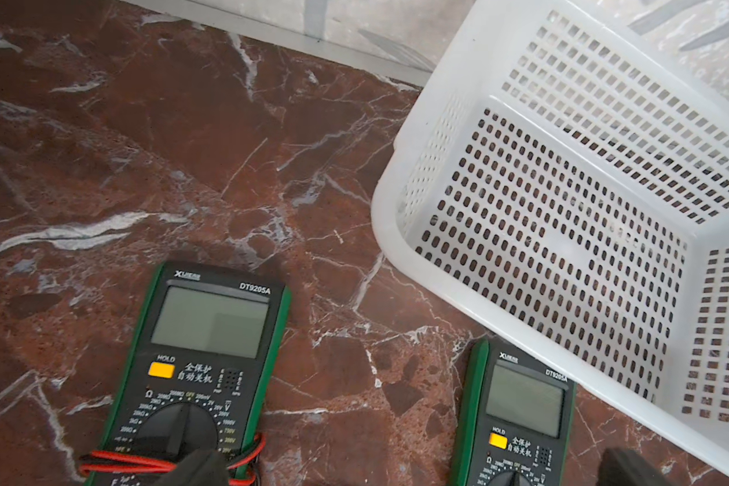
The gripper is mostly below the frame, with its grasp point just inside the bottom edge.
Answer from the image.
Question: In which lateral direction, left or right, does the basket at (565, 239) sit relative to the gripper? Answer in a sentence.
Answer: The basket lies to the gripper's right.

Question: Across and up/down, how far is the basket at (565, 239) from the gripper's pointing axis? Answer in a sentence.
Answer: The in-plane displacement from the gripper axis to the basket at (565, 239) amounts to 14.7 centimetres to the right and 7.3 centimetres down.

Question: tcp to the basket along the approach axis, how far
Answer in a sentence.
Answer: Along where the gripper points, the separation between its tips and the basket is 27.2 centimetres.

